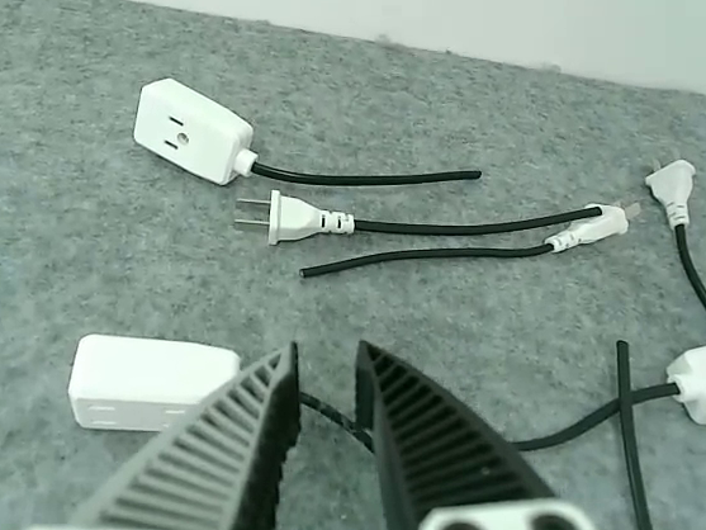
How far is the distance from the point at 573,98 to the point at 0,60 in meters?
0.344

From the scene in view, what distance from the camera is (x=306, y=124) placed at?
0.313 meters

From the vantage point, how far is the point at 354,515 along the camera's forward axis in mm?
192

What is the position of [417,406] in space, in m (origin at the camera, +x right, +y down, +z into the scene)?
(0.012, 0.026, 0.106)

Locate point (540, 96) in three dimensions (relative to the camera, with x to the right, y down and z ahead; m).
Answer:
(0.126, -0.112, 0.382)

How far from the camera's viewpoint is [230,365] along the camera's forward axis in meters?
0.188

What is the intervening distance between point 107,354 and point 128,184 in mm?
107

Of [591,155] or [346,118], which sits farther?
[591,155]

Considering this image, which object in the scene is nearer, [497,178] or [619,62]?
[497,178]

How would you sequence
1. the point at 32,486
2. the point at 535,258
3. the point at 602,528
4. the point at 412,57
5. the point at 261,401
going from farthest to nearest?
the point at 412,57 > the point at 535,258 > the point at 602,528 > the point at 32,486 > the point at 261,401

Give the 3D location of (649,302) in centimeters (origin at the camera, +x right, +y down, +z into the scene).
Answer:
(14.7, 1.9, 28.3)

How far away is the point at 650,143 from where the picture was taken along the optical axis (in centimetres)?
37.4

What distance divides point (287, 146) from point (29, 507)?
19.5cm

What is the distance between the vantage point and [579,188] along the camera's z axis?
33.0 centimetres

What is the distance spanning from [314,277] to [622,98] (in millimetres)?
286

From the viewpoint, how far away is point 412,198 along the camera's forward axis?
29.5 centimetres

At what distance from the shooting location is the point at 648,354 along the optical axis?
0.262 meters

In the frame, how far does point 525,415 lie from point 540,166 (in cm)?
16.3

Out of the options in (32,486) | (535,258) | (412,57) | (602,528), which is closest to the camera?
(32,486)

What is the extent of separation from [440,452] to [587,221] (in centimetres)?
23.0

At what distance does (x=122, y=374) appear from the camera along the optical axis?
177 millimetres

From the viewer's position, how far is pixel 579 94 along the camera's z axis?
39.3 centimetres

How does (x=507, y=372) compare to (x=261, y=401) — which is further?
(x=507, y=372)
